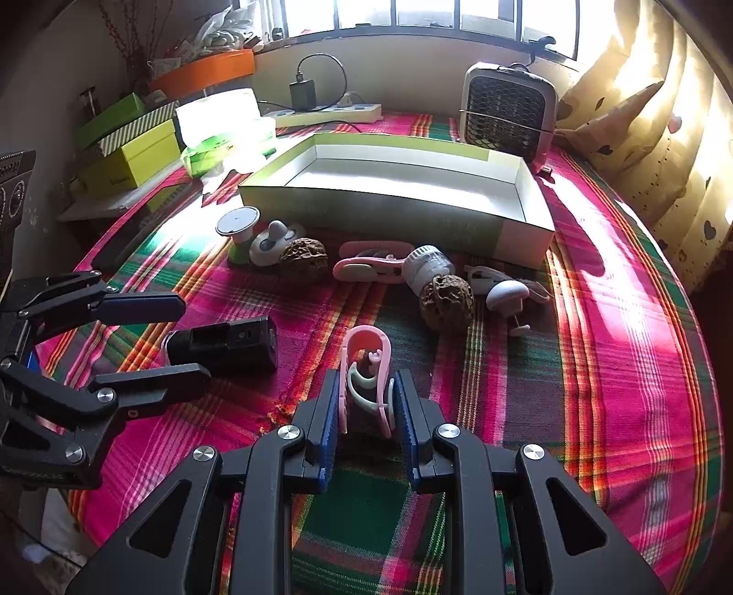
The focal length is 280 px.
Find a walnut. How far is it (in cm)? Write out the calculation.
Pixel: (303, 259)
Edges: (280, 254), (328, 265)
Size in pixels = √((328 − 280)² + (265 − 254)²) = 49 px
Physical size ≈ 2.9 cm
Distance from the camera = focal length × physical size ÷ size in pixels = 280 × 2.9 ÷ 49 = 16.6 cm
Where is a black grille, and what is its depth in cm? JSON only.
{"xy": [512, 102], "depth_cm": 21.9}
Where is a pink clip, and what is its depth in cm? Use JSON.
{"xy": [367, 338], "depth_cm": 12.6}
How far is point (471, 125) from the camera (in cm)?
27.1
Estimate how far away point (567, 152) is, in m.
0.394
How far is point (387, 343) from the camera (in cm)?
12.2
